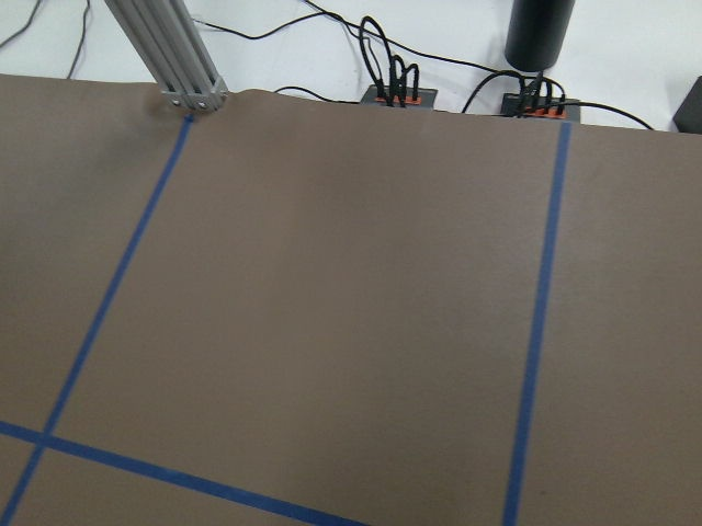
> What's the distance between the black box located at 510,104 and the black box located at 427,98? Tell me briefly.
Best guess: 10.3 cm.
